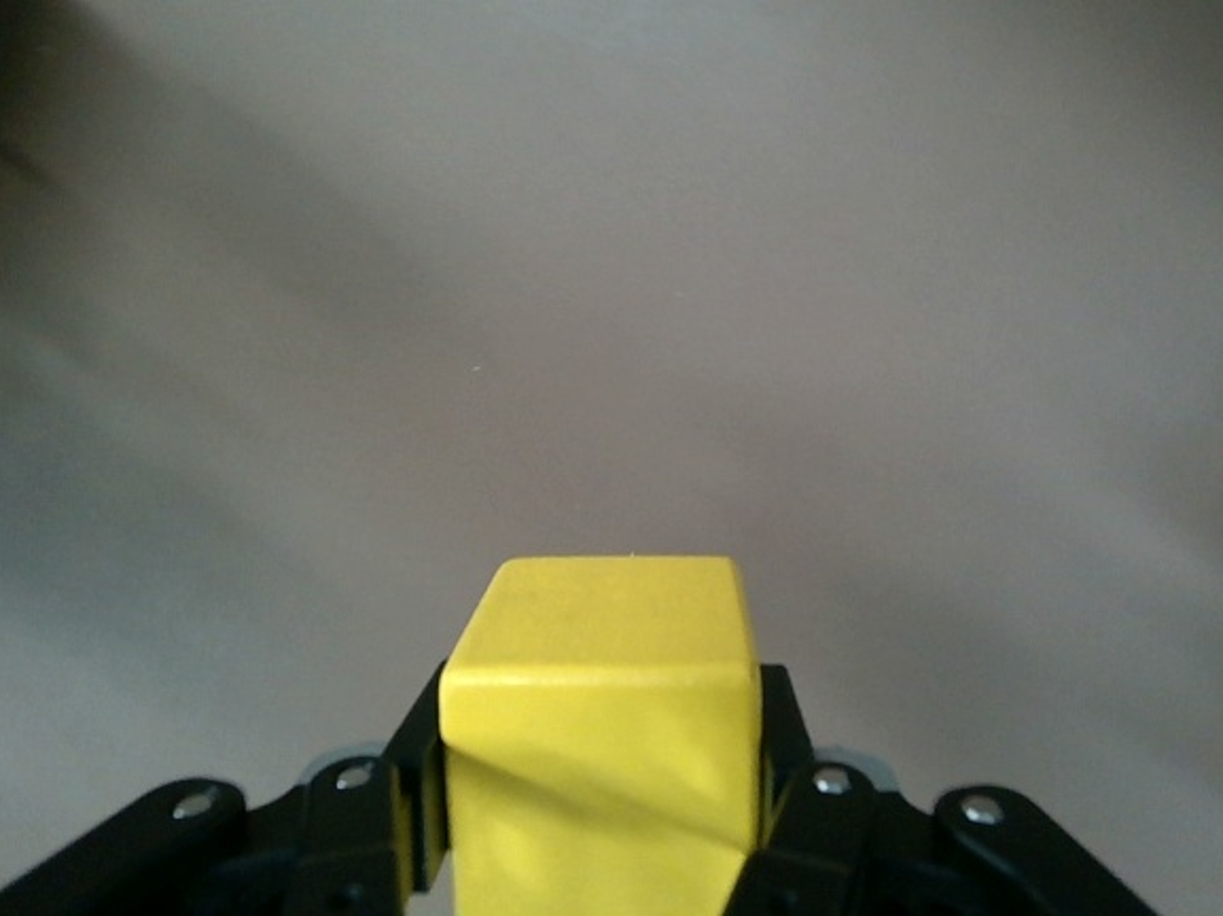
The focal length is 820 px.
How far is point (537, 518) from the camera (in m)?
0.447
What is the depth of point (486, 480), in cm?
44.6
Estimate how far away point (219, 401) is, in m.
0.459
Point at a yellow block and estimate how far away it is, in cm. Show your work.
Position in the image: (598, 677)
Opposite edges: (444, 736), (759, 736)
Size in the image = 759 − 444 = 315 px
True size ≈ 4.8 cm
Distance = focal length × true size ÷ size in the image = 820 × 4.8 ÷ 315 = 12.5 cm
